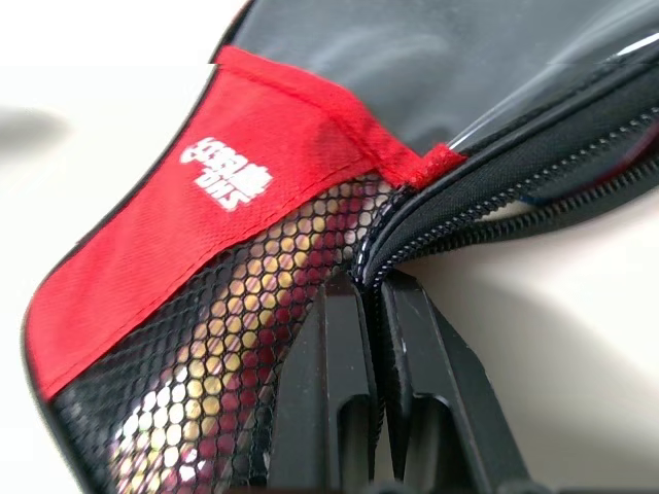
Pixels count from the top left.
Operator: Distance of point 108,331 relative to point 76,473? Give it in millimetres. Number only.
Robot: 36
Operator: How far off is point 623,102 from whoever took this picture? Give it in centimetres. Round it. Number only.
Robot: 7
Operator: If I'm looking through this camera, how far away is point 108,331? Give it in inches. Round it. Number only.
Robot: 5
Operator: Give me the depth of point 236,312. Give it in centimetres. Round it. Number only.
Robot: 10
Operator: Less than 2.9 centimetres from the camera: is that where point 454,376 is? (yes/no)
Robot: No.
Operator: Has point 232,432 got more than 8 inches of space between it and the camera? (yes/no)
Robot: No.
